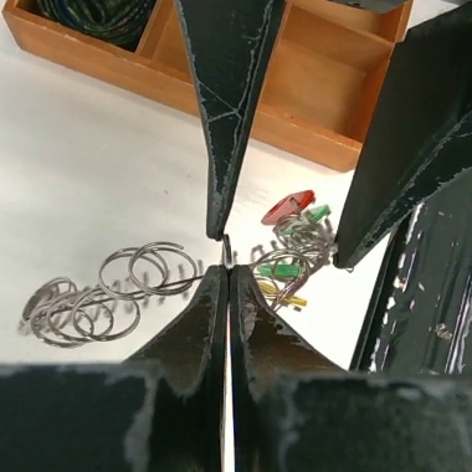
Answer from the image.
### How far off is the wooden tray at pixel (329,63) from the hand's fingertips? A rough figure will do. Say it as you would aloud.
two hundred eighty-four millimetres

